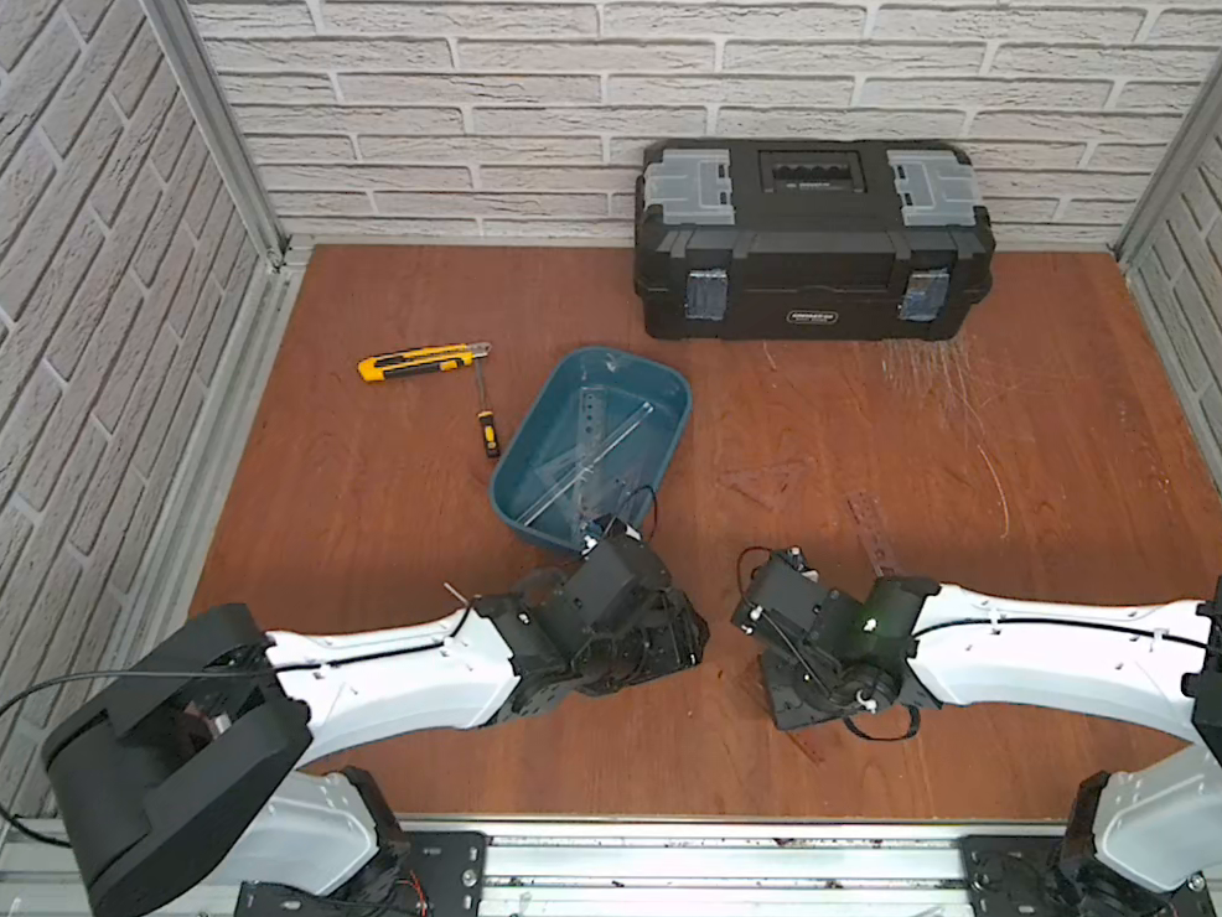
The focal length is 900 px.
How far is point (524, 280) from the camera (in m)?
1.198
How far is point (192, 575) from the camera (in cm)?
94.1
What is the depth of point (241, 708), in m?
0.477
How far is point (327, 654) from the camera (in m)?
0.502
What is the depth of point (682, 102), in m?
1.100
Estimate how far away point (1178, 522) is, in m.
0.974
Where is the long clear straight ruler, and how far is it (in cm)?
(637, 418), 105.1 cm
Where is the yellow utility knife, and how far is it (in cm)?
(398, 363), 108.9 cm
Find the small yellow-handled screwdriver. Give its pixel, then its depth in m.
(486, 416), 1.050 m
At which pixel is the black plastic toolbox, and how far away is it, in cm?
(745, 241), 100.1 cm
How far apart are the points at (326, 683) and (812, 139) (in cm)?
86.6
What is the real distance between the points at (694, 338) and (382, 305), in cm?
41.1
